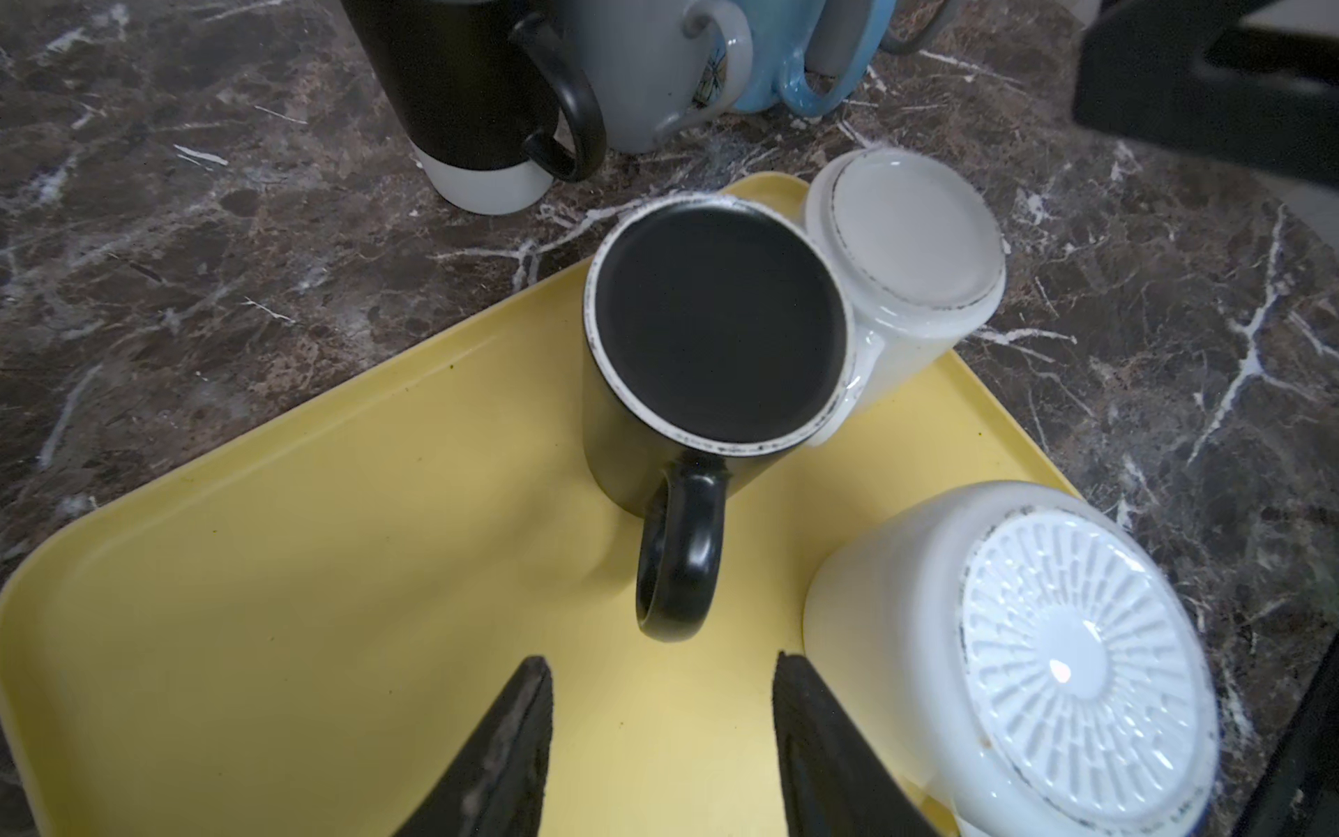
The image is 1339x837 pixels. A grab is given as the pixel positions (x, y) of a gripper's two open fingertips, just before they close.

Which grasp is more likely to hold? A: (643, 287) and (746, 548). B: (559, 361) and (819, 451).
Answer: B

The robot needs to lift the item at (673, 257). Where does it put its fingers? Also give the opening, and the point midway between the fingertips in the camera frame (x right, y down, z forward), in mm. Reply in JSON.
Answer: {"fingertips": [[561, 358], [818, 451]], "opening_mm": 90, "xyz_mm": [9, -4, 155]}

